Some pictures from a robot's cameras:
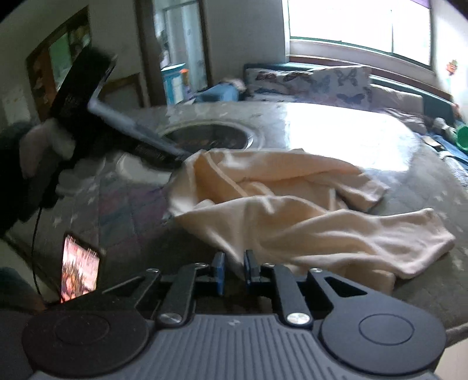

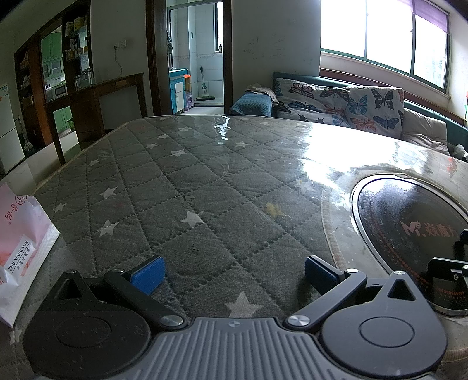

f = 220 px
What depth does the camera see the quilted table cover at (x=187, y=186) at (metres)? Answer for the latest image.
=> 0.255 m
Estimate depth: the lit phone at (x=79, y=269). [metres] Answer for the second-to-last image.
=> 0.198 m
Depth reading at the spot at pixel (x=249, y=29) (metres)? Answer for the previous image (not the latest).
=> 1.598 m
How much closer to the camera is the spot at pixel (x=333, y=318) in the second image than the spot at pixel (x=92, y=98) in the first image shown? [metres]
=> 0.093 m
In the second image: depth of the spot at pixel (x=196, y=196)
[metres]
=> 0.242 m
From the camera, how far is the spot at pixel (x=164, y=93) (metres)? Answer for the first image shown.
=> 2.489 m
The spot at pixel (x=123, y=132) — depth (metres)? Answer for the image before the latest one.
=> 0.169 m
